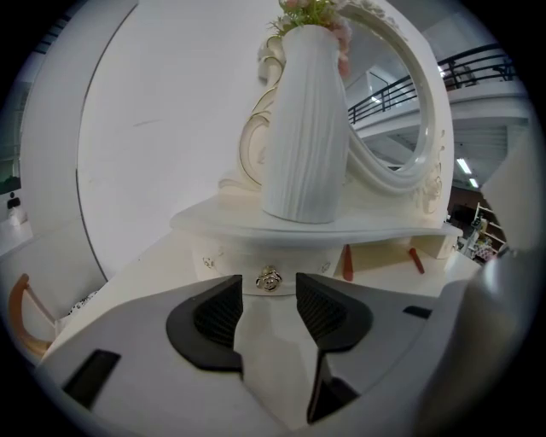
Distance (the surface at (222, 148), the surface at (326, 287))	24.5 cm
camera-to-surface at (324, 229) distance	10.9 cm
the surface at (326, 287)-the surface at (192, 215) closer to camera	the surface at (326, 287)
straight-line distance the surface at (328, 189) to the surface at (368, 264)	19.6 cm
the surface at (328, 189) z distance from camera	10.8 cm
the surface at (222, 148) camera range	20.4 cm
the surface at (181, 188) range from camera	22.1 cm
